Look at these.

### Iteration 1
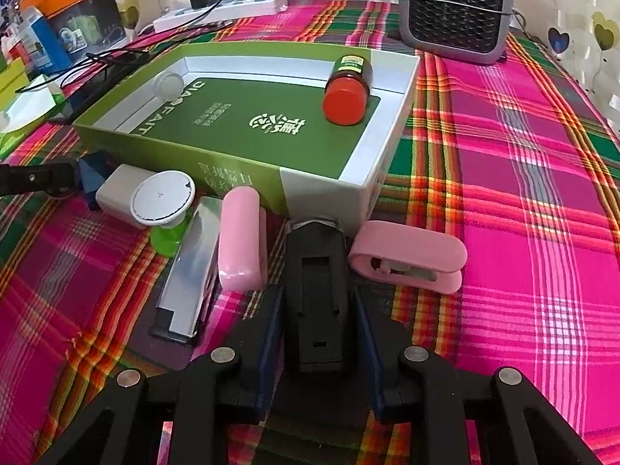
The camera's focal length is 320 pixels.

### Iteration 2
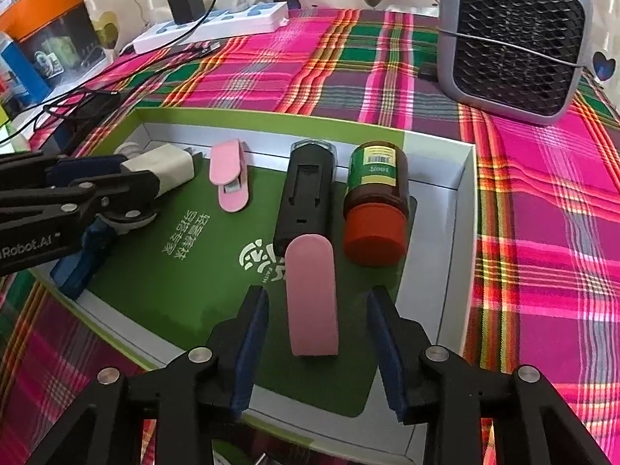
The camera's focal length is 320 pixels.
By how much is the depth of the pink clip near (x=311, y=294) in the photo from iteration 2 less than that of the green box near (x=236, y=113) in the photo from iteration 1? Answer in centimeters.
11.4 cm
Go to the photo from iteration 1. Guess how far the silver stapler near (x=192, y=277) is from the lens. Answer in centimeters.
13.1 cm
